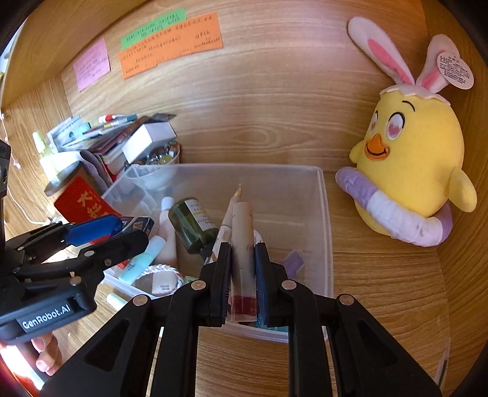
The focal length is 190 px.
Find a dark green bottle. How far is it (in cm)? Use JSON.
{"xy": [194, 226], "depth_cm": 18.3}
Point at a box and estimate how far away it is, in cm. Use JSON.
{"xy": [153, 135], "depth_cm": 26.0}
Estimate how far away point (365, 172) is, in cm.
16.2
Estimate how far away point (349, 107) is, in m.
0.21
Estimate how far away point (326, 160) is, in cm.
28.1
